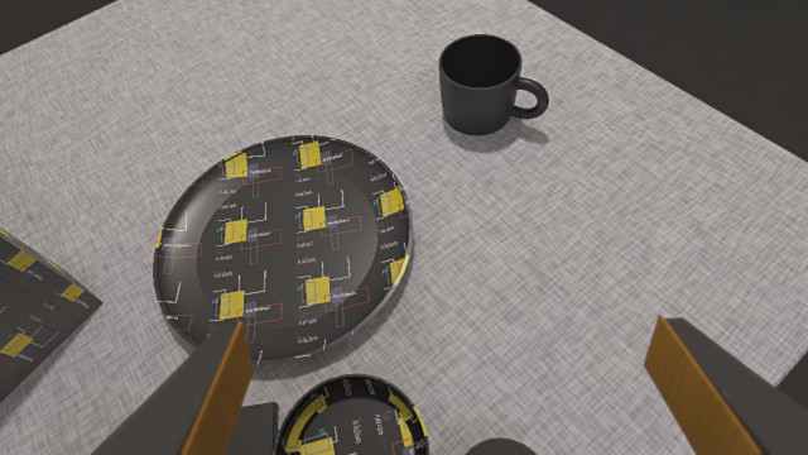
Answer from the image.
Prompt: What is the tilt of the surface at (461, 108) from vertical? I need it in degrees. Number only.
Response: 2

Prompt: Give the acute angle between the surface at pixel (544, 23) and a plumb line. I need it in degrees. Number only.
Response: 90

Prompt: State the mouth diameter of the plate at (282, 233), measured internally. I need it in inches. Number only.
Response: 8.1

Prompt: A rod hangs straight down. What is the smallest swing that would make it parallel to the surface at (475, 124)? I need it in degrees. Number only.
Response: 4

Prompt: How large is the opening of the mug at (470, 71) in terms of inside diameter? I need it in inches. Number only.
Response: 2.6

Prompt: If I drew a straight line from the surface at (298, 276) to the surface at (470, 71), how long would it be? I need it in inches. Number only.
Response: 9.9

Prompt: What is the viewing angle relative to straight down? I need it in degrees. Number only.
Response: 32

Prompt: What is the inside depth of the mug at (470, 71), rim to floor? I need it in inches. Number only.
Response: 2.1

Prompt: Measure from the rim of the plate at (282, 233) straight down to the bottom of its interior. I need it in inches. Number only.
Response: 0.4

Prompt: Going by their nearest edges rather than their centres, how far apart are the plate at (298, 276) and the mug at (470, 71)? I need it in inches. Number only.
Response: 3.0

